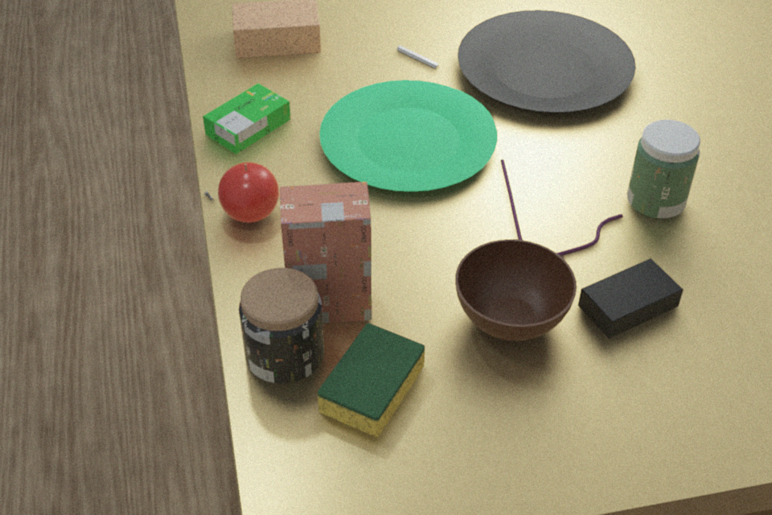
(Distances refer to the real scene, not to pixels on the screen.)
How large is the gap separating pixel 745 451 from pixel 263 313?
0.529m

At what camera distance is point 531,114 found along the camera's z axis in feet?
5.053

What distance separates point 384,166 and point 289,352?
38.9cm

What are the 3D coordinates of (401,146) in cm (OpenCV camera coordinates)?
(2.2, -15.3, 148.0)

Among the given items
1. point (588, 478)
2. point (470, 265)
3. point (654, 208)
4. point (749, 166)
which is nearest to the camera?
point (588, 478)

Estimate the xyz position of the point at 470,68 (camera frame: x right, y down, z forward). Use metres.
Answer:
(0.125, -0.280, 1.590)

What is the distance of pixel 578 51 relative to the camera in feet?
5.400

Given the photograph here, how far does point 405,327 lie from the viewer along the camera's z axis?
125.0cm

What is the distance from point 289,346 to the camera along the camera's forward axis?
1.142m

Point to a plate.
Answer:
(546, 60)

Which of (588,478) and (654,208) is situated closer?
(588,478)

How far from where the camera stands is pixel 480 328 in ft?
3.982

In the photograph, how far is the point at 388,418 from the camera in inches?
45.15

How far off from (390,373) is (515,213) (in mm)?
333

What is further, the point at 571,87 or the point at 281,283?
the point at 571,87

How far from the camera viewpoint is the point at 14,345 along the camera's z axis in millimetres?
2250

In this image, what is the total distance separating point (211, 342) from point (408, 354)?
1.154m

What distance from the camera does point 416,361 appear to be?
1.172 meters
